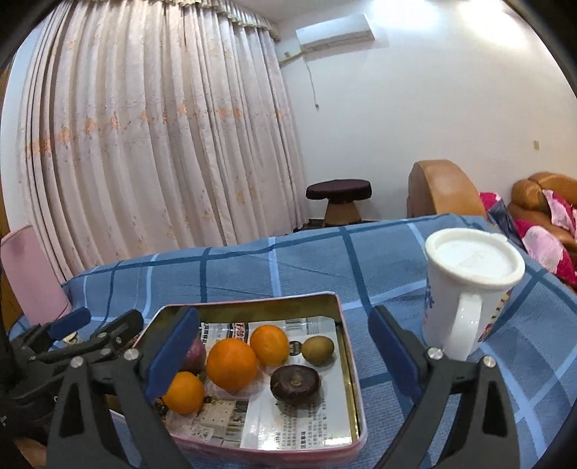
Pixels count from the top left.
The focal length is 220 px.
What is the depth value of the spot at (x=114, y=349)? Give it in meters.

0.088 m

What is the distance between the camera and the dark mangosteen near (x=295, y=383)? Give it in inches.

5.6 in

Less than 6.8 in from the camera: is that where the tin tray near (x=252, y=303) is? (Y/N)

N

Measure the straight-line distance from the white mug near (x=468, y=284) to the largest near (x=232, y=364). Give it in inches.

7.1 in

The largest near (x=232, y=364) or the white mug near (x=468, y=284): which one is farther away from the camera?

the largest

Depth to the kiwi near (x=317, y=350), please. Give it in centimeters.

17.5 cm

